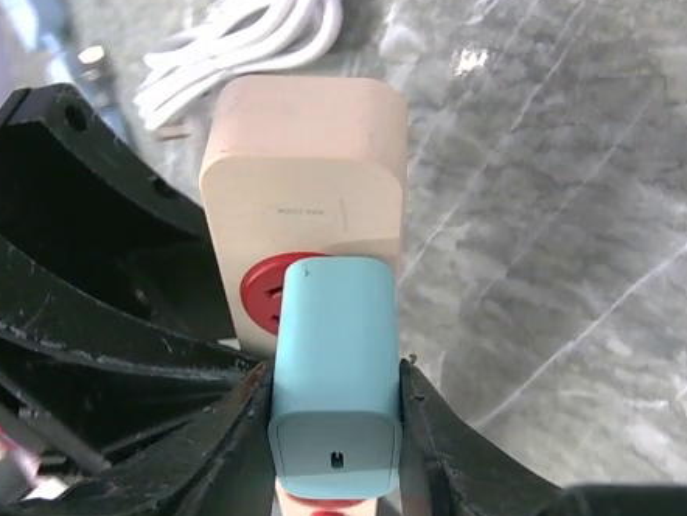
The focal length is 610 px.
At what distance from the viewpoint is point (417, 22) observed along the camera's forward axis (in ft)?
0.813

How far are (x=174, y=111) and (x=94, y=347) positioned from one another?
0.209 m

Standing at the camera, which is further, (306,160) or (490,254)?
(490,254)

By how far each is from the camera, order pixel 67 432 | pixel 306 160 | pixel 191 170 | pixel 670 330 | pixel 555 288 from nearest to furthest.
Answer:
pixel 306 160
pixel 67 432
pixel 670 330
pixel 555 288
pixel 191 170

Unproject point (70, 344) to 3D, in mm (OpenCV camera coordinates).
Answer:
(-66, 21, 149)

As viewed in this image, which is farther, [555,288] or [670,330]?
[555,288]

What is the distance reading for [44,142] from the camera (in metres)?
0.173

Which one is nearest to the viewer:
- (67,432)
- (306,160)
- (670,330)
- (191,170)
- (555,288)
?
(306,160)

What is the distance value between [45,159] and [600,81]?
0.173 meters

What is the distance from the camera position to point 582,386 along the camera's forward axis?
24.7cm

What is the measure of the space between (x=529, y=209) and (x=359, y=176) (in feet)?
0.411

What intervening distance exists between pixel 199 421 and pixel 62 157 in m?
0.107

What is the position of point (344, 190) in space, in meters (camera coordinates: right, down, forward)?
(0.000, -0.015, 0.136)

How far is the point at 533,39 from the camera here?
8.39 inches

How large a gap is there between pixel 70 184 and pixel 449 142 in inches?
5.77

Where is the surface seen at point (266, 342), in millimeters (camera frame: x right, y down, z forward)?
(-22, 25, 177)

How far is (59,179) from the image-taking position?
18.1 centimetres

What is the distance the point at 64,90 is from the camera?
179 millimetres

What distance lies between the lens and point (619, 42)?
7.56 inches

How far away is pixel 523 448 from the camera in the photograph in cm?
28.6

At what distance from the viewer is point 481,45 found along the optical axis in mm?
229

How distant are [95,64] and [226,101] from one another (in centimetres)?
38.7
